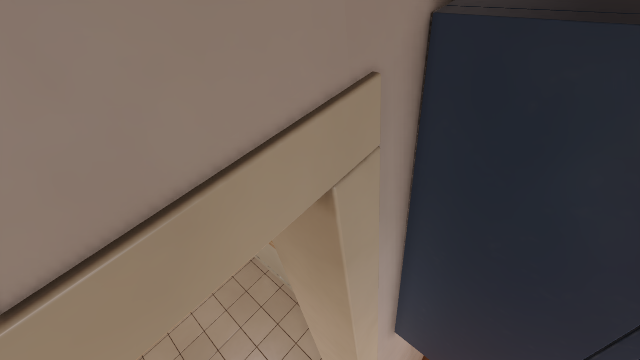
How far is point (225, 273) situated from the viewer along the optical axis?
0.139m

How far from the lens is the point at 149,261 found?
0.348 feet

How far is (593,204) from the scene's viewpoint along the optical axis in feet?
0.639

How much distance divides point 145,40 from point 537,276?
0.335 metres

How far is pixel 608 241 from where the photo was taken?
0.663 feet

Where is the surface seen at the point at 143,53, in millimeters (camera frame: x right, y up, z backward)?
(-52, 38, -84)

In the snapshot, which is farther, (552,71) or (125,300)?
(552,71)

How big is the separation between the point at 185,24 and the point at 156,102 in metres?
0.026

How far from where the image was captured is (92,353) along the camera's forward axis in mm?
104

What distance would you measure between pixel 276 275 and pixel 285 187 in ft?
7.178

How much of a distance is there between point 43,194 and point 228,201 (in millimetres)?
58

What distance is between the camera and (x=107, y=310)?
102mm

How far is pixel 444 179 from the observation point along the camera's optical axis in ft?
0.890

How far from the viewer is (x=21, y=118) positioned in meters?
0.071

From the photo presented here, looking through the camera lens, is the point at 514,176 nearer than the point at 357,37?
No

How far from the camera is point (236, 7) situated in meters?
0.099

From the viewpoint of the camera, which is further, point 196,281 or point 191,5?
point 196,281

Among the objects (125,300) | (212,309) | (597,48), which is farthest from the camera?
(212,309)

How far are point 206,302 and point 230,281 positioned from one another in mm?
235

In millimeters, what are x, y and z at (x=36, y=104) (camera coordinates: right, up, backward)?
(-72, 19, -72)

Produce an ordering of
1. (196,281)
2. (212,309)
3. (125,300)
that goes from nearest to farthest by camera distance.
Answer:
(125,300)
(196,281)
(212,309)

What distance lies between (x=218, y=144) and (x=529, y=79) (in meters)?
0.191

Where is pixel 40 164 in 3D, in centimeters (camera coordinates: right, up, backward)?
(-7.6, 0.4, -7.7)
